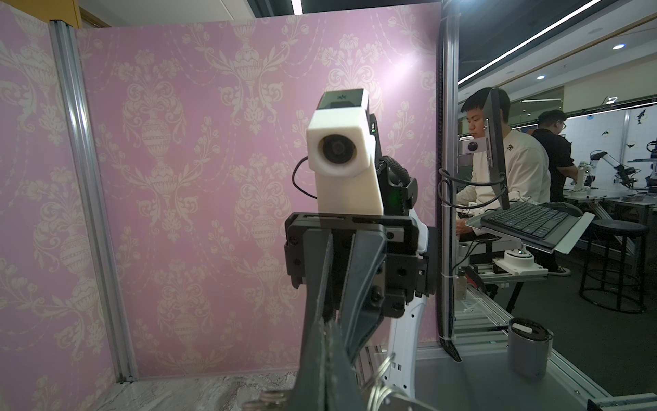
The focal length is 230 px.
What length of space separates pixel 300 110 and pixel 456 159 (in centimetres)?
44.8

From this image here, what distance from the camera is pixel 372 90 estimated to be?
2.101 feet

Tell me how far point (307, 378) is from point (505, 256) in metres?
1.384

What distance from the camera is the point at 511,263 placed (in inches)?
42.75

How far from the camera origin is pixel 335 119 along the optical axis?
0.125m

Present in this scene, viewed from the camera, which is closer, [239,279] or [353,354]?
[353,354]

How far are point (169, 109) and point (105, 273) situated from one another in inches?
19.11

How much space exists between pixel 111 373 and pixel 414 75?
1.213 metres

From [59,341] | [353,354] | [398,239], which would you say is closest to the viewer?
[353,354]

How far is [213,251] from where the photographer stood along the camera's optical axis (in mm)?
702

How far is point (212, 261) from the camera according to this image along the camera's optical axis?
2.318 feet

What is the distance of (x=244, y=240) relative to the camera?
699 millimetres

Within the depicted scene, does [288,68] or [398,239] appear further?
[288,68]

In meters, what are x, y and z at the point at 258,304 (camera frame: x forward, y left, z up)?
(0.727, 0.213, -0.304)

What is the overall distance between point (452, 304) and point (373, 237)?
71.7 centimetres

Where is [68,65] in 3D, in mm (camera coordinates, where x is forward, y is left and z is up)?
(593, 665, 327)

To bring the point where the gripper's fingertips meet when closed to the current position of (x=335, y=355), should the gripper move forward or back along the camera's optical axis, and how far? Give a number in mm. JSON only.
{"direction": "back", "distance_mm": 21}

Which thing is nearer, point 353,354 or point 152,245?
point 353,354

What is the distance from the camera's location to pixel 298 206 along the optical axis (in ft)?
2.251

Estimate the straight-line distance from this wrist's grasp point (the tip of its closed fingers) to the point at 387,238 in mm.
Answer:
95

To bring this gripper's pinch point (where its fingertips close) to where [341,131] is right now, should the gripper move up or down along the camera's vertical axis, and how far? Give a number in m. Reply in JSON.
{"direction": "up", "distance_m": 0.086}

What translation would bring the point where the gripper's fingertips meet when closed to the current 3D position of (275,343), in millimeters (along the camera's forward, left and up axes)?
(650, 161, -377)

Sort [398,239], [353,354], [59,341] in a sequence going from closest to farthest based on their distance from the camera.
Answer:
[353,354], [398,239], [59,341]

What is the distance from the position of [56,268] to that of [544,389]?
1.244 m

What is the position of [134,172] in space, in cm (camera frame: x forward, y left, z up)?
(66.5, 55.3, 8.0)

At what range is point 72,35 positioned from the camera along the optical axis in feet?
1.980

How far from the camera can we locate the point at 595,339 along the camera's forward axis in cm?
167.9
